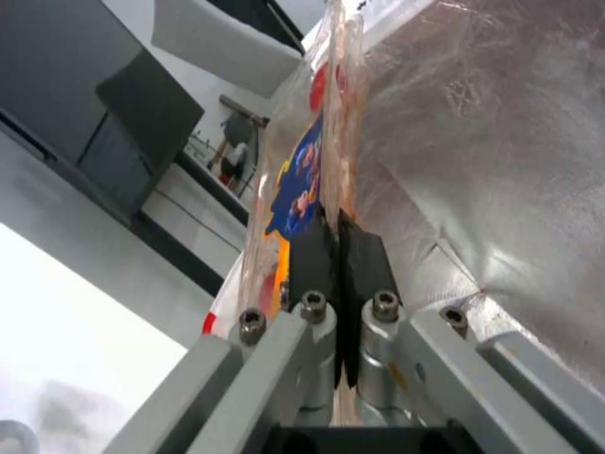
Is it the case that the point at (211, 64) is closer to the camera than the point at (103, 217)?
No

Is it the case that the point at (28, 419) is closer to the camera than the point at (16, 267)?
No

Any idea how far the point at (16, 267) is from the point at (103, 369)? Measure in cm. No need to be exact.
27 centimeters

Tell me how far into the scene the point at (157, 330) sits, measured from the camera. Measure in cm. No need to be exact.
80 centimeters

what depth is the point at (103, 369) at
Measure in cm. No need to be exact.
81 centimeters

Tell me how far into the scene the point at (104, 219) sits, measured from the camera. Measure in cm. No need to be exact.
87 centimeters

